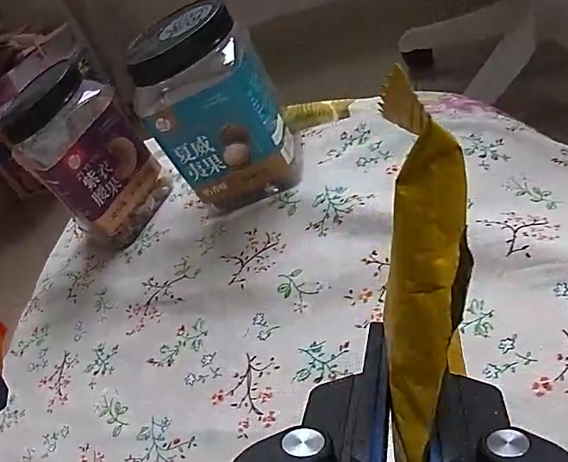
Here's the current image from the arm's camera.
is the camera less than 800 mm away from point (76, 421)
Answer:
yes
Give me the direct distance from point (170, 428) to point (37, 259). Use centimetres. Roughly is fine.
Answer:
98 cm
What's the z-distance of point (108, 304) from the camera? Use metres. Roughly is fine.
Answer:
0.46 m
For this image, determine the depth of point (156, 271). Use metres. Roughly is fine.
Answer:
0.45 m
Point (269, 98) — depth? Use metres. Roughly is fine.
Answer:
0.43 m
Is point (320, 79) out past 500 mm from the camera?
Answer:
yes
